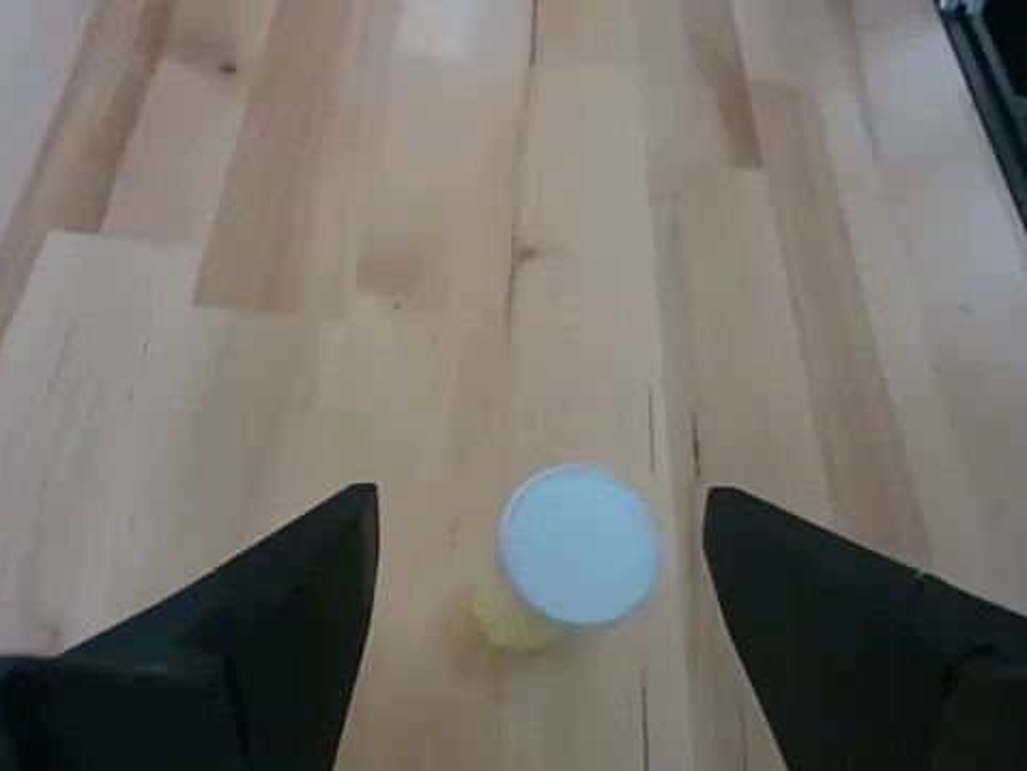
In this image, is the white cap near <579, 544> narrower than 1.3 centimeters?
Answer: No
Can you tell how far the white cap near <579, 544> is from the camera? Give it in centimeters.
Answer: Around 11.1 centimeters
